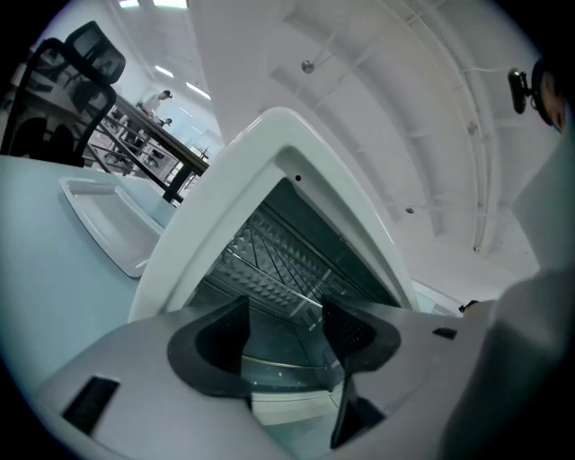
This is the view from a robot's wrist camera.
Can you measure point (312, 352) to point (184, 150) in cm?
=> 98.3
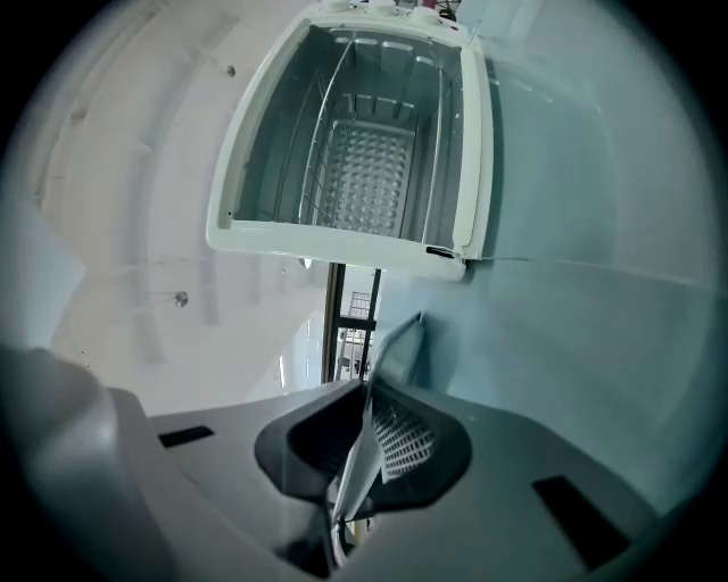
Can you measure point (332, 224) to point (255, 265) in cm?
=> 448.1
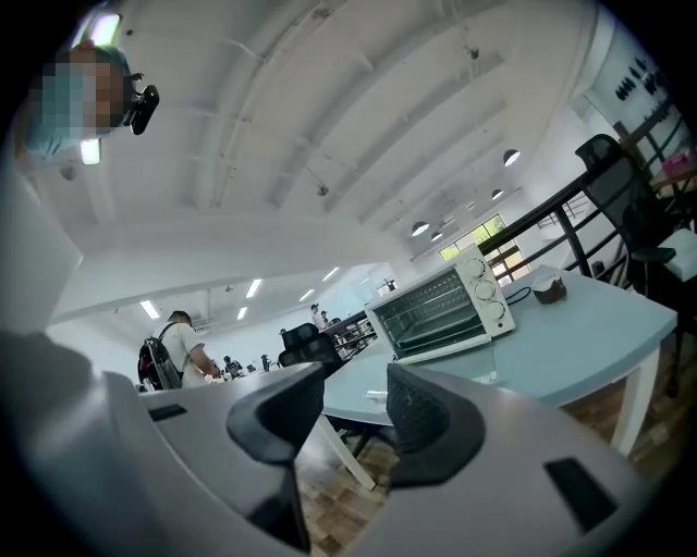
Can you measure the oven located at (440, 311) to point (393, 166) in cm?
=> 415.9
